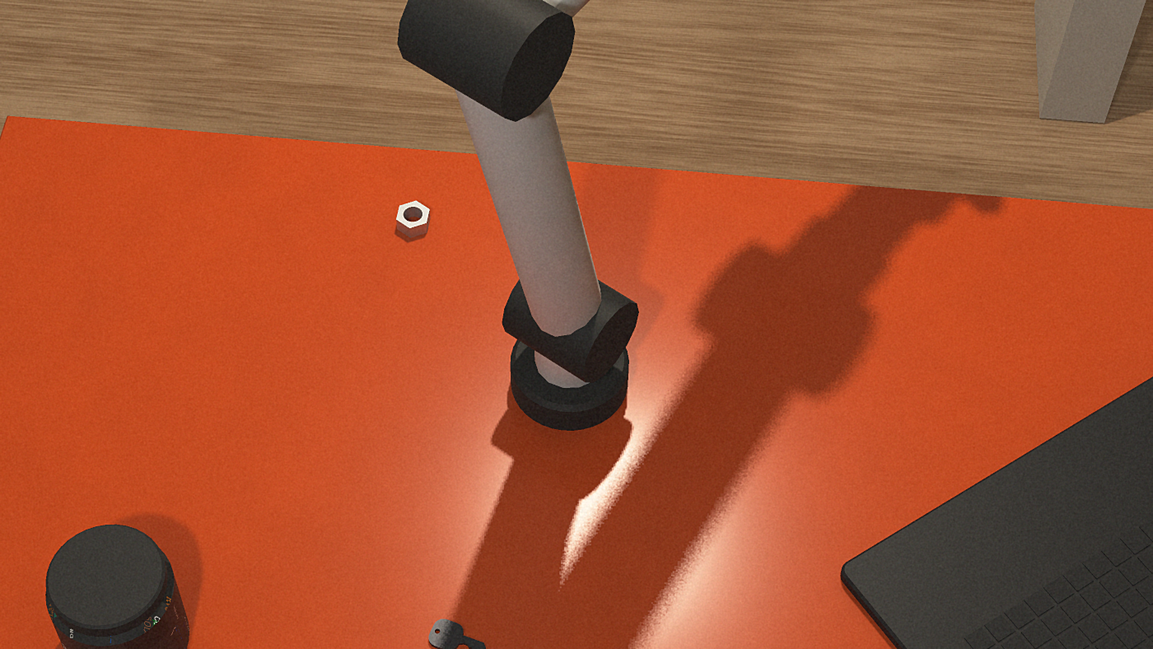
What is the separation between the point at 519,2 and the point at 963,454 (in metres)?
0.614

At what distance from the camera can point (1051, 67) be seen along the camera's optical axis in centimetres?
272.5

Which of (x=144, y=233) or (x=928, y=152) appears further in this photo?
(x=928, y=152)

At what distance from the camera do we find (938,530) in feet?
5.097

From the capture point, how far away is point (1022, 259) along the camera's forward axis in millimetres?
1719

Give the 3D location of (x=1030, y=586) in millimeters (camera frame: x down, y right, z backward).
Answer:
(195, 337, -1527)

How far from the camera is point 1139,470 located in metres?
1.587

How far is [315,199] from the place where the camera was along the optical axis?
1745 millimetres

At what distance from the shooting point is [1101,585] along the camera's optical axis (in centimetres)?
152.8

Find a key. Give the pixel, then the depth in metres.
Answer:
(451, 636), 1.507 metres

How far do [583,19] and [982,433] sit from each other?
1.398m

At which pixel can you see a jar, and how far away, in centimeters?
(114, 592), 141.4 centimeters

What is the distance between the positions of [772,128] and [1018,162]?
1.080ft

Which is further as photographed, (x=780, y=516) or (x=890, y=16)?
(x=890, y=16)

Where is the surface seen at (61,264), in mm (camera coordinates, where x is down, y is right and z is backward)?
(-49, -426, -1702)

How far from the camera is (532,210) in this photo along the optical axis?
4.428ft

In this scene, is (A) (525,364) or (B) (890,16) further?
(B) (890,16)

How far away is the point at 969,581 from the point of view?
1529 mm

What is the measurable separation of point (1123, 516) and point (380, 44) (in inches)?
61.16
